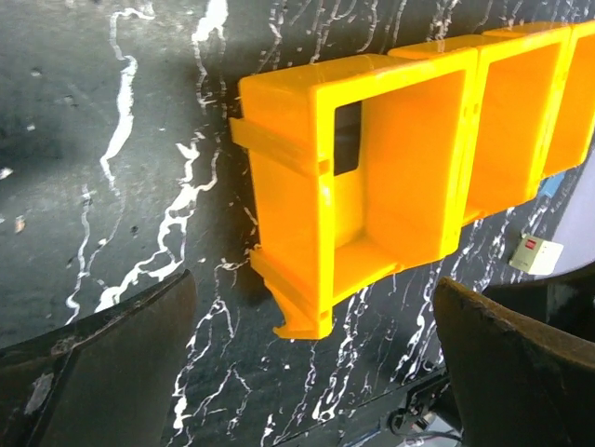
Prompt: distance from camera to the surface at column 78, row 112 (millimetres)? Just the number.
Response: 183

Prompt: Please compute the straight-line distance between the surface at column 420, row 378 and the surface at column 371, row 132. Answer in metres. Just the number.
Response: 0.420

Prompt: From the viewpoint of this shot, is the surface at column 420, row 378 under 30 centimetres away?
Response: No.

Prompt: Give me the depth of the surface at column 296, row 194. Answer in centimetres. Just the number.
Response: 19.6

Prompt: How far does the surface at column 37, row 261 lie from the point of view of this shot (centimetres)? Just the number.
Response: 19.7

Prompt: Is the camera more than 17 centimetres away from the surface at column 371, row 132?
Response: Yes.

